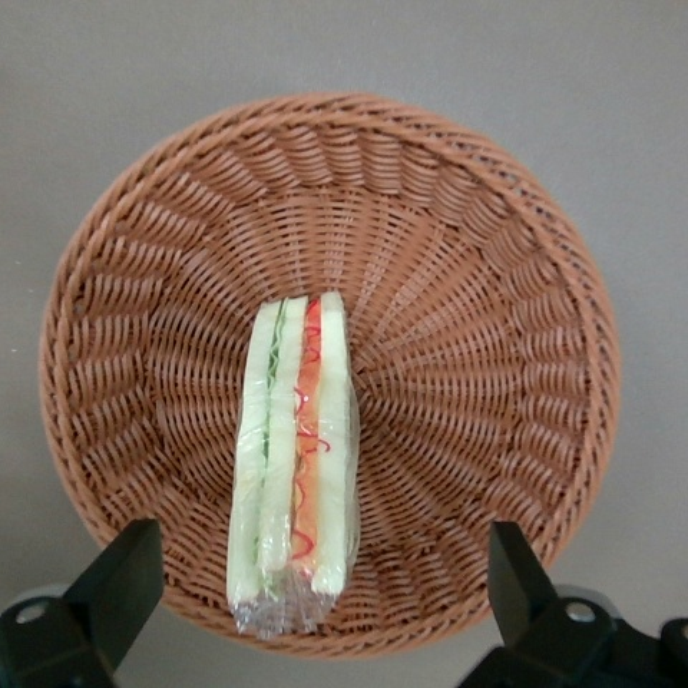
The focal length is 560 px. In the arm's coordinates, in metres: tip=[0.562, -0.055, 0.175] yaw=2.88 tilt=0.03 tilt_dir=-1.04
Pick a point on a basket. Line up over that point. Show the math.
Basket: pixel (480, 359)
Going straight down, the gripper lands at: (346, 439)
Gap right in the picture ~ 0.072 m
Gap up in the picture ~ 0.025 m
Picture right, in the arm's axes = (cos(yaw), sin(yaw)) = (cos(2.88), sin(2.88)) = (-0.966, 0.259)
Picture up, in the arm's axes = (-sin(yaw), cos(yaw)) = (-0.259, -0.966)
Move = gap right * picture right + gap up * picture up = 0.072 * (-0.966, 0.259) + 0.025 * (-0.259, -0.966) = (-0.076, -0.006) m
Goal = tip + move = (0.562, -0.055) + (-0.076, -0.006) = (0.486, -0.061) m
Length of the move = sqrt((-0.076)**2 + (-0.006)**2) = 0.076 m
Lined up before the move (within 0.02 m)? 0.076 >= 0.02, so no
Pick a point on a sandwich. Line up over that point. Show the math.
Sandwich: pixel (294, 457)
Going straight down, the gripper lands at: (346, 439)
Gap right in the picture ~ -0.022 m
Gap up in the picture ~ -0.005 m
Picture right, in the arm's axes = (cos(yaw), sin(yaw)) = (cos(2.88), sin(2.88)) = (-0.966, 0.259)
Picture up, in the arm's axes = (-sin(yaw), cos(yaw)) = (-0.259, -0.966)
Move = gap right * picture right + gap up * picture up = -0.022 * (-0.966, 0.259) + (-0.005) * (-0.259, -0.966) = (0.023, -0.001) m
Goal = tip + move = (0.562, -0.055) + (0.023, -0.001) = (0.585, -0.056) m
Length of the move = sqrt(0.023**2 + (-0.001)**2) = 0.023 m
Lined up before the move (within 0.02 m)? 0.023 >= 0.02, so no
